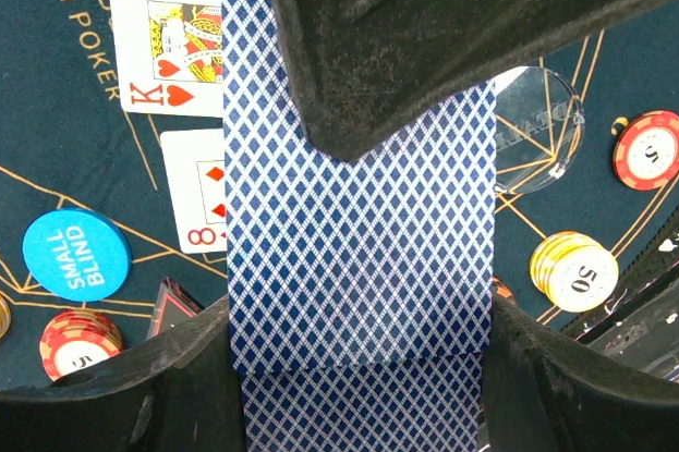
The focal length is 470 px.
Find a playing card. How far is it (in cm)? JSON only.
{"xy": [193, 148], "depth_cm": 22.5}
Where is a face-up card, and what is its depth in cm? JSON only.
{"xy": [165, 15], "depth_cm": 20.2}
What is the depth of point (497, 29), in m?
0.069
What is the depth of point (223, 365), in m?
0.104
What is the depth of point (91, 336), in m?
0.240
